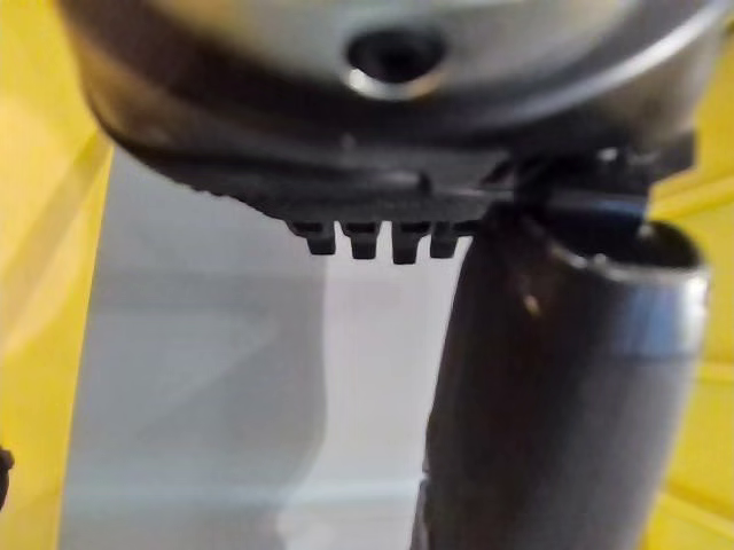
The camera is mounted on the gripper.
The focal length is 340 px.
**Find the real distance, not the image one, between pixel (x=609, y=73) and pixel (x=297, y=99). Report lengths in cm.**
3.9 cm

**Depth check: which is nearer the camera, pixel (x=609, y=73) or pixel (x=449, y=464)?**
pixel (x=609, y=73)

**what is distance of pixel (x=586, y=143) to the camera
Report lengths in cm.**
4.6 cm

